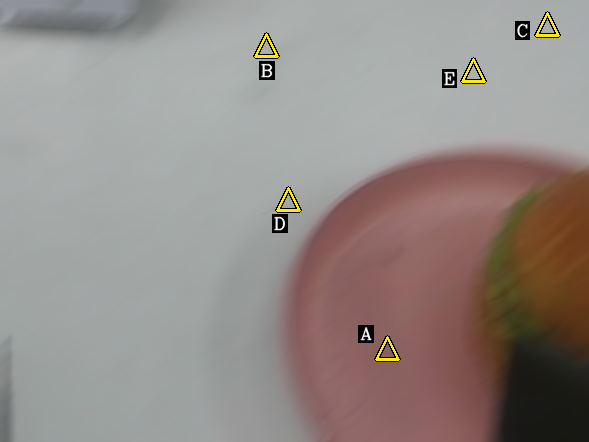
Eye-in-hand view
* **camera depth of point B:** 53.4 centimetres
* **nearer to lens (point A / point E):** Point A
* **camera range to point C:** 55.4 centimetres
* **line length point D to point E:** 15.5 centimetres
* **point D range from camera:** 45.7 centimetres
